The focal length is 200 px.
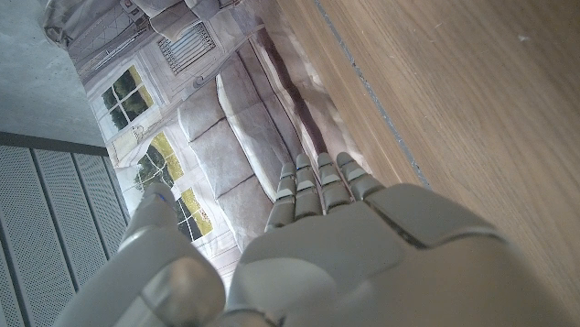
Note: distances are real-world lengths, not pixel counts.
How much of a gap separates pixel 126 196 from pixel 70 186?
0.904 metres

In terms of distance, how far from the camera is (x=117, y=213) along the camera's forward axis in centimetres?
139.6

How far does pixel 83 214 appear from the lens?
1216mm

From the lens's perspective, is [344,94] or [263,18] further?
[263,18]

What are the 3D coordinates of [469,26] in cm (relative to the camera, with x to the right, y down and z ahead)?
(13.5, -9.4, 15.9)

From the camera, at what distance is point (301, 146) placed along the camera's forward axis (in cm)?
62.9

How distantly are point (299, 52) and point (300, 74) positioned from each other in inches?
2.77

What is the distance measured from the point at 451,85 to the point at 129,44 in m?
1.033

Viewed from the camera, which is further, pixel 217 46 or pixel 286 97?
pixel 217 46

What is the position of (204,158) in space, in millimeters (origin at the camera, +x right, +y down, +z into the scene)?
(-268, -13, 631)

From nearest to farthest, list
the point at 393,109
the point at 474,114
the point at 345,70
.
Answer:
1. the point at 474,114
2. the point at 393,109
3. the point at 345,70

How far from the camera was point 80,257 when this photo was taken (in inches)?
43.45

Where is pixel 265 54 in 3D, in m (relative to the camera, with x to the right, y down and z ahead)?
(-0.077, -0.315, 0.651)

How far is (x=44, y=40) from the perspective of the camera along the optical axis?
2.731ft

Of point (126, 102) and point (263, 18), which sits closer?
point (263, 18)

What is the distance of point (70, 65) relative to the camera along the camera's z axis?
95.9cm

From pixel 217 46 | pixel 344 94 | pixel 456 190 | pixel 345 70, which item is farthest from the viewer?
pixel 217 46

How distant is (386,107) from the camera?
340 millimetres

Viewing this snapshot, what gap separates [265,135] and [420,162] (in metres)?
0.410

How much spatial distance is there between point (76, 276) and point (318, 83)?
1.524 meters

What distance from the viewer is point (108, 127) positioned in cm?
77.8

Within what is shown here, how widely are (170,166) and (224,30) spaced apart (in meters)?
0.480

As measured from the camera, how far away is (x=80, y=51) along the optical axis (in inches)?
32.57
